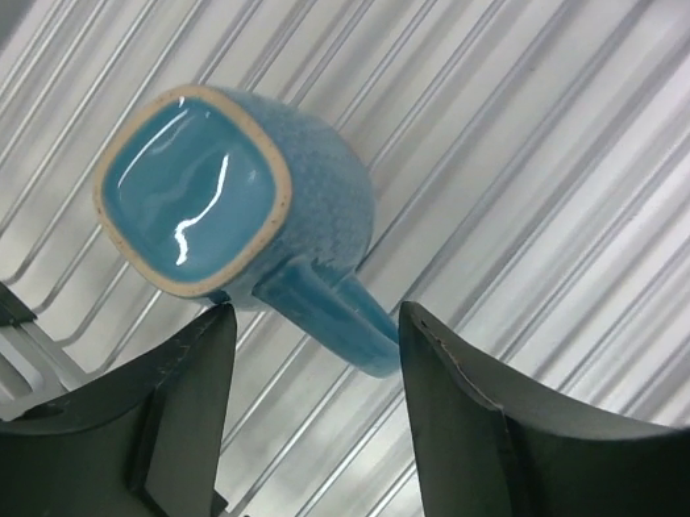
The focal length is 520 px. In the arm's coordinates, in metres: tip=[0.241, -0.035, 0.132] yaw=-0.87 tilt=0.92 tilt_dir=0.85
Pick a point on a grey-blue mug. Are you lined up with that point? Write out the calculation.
Grey-blue mug: at (233, 191)
Going straight down, the gripper lands at: (319, 315)
Error right in the picture ≈ -0.016 m
Error up in the picture ≈ 0.033 m
Picture right, in the arm's axes = (cos(yaw), sin(yaw)) = (cos(-0.87), sin(-0.87)) = (0.645, -0.764)
Picture up, in the arm's axes = (-sin(yaw), cos(yaw)) = (0.764, 0.645)
Move = error right · picture right + error up · picture up = -0.016 · (0.645, -0.764) + 0.033 · (0.764, 0.645) = (0.015, 0.034) m
Target = tip + move = (0.241, -0.035) + (0.015, 0.034) = (0.256, -0.001) m
Distance to move = √(0.015² + 0.034²) = 0.037 m
Lined up (within 0.02 m)? 0.037 ≥ 0.02, so no
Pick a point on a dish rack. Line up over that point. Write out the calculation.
Dish rack: at (569, 132)
Going straight down, the gripper lands at: (319, 315)
Error right in the picture ≈ 0.100 m
Error up in the picture ≈ 0.079 m
Picture right, in the arm's axes = (cos(yaw), sin(yaw)) = (cos(-0.87), sin(-0.87)) = (0.645, -0.764)
Picture up, in the arm's axes = (-sin(yaw), cos(yaw)) = (0.764, 0.645)
Move = error right · picture right + error up · picture up = 0.100 · (0.645, -0.764) + 0.079 · (0.764, 0.645) = (0.125, -0.025) m
Target = tip + move = (0.241, -0.035) + (0.125, -0.025) = (0.366, -0.060) m
Distance to move = √(0.125² + (-0.025)²) = 0.127 m
Lined up before moving (within 0.02 m)? 0.127 ≥ 0.02, so no
